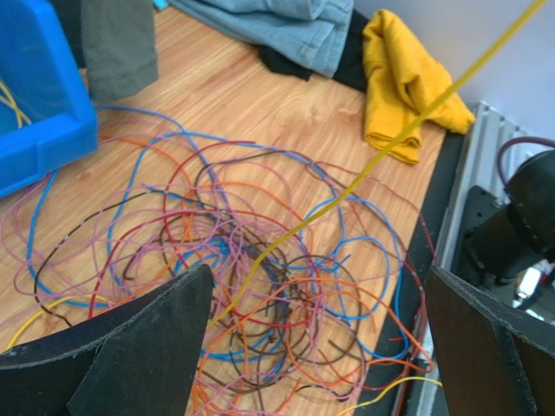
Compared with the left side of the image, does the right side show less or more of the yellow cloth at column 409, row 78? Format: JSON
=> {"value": "more"}
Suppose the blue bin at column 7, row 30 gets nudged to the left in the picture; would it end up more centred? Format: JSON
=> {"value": "no"}
